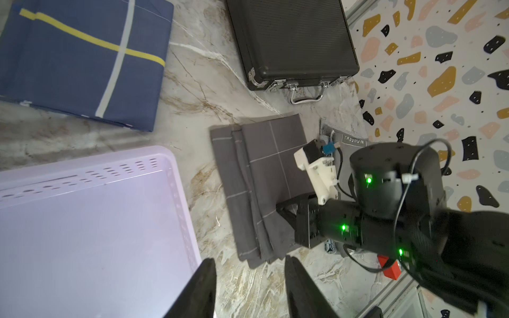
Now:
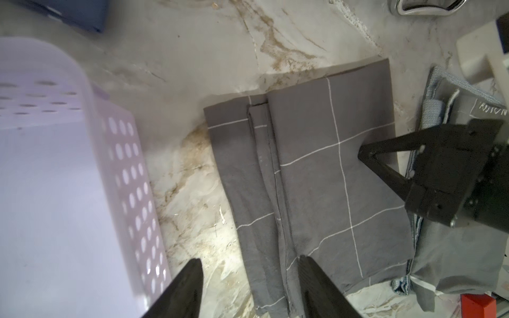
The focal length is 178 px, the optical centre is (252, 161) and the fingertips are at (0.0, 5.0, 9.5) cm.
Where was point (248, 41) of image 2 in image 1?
[221, 125]
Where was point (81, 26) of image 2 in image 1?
[140, 129]
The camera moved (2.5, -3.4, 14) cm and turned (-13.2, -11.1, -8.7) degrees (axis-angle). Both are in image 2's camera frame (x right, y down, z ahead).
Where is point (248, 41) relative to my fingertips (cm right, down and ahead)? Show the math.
In image 1: (221, 125)
Lens distortion: small, but non-square pixels can throw off triangulation
Estimated depth ≈ 16.6 cm
Right of the camera ≈ -0.3 cm
Down from the camera ≈ -10.5 cm
Offset = (right, down, depth) − fingertips = (-0.3, -10.5, 16.6) − (0.0, 5.0, 9.5) = (-0.3, -15.5, 7.1) cm
Between the fingers? no
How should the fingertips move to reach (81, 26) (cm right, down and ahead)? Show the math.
In image 1: (140, 129)
Lens distortion: small
Without the rotation = (140, 129) rotated by (13.2, 11.1, 8.7) degrees = (186, 75)
Parallax in x = 186 − 81 = 105 px
Pixels from centre = 186 − 252 = -66 px
Depth = (focal length × move right − pixels from centre × move ahead) ÷ parallax = (178 × 2.5 − (-66) × 14) ÷ 105 = (445 − (-924)) ÷ 105 = 1369 ÷ 105 = 13.0 cm
Right of the camera ≈ -12.5 cm
Down from the camera ≈ -9.3 cm
Offset = (right, down, depth) − fingertips = (-12.5, -9.3, 13.0) − (0.0, 5.0, 9.5) = (-12.5, -14.3, 3.5) cm
Between the fingers? no
